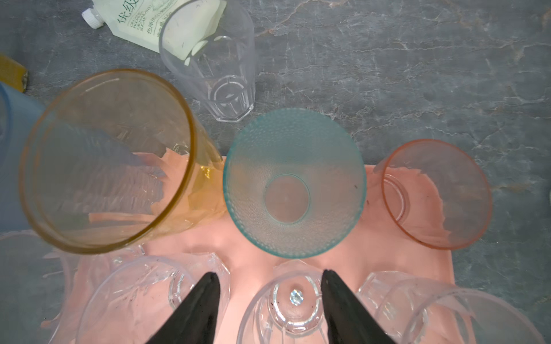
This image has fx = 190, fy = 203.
[INFO] camera proximity point (249, 249) vs point (394, 50): Point (249, 249)
[INFO] point-to-point distance point (473, 35)–point (191, 166): 385 mm
[INFO] point (47, 152)–point (394, 50) distance: 351 mm
